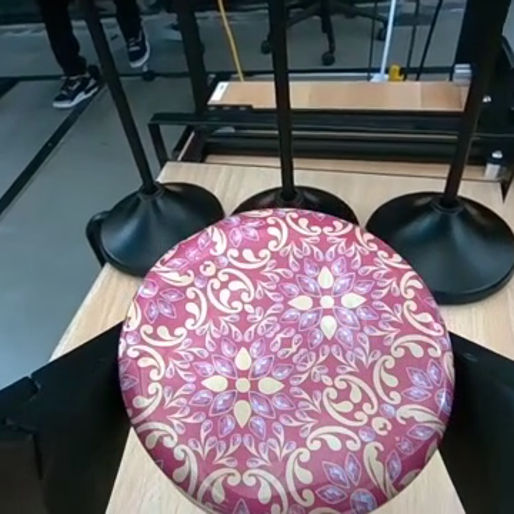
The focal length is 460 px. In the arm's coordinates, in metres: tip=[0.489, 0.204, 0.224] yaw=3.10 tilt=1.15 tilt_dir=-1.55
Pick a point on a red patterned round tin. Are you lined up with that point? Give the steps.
Red patterned round tin: pixel (287, 356)
Spot straight below the gripper: (275, 342)
Offset right in the image ≈ 0.003 m
Offset up in the image ≈ -0.017 m
Image right, in the arm's axes = (cos(yaw), sin(yaw)) = (cos(3.10), sin(3.10)) = (-0.999, 0.042)
Image up, in the arm's axes = (-sin(yaw), cos(yaw)) = (-0.042, -0.999)
Move = offset right * image right + offset up * image up = 0.003 * (-0.999, 0.042) + (-0.017) * (-0.042, -0.999) = (-0.002, 0.017) m
New position = tip + move = (0.489, 0.204) + (-0.002, 0.017) = (0.487, 0.221) m
Distance to move = sqrt((-0.002)^2 + 0.017^2) = 0.017 m
Lined up (within 0.02 m)? 0.017 < 0.02, so yes
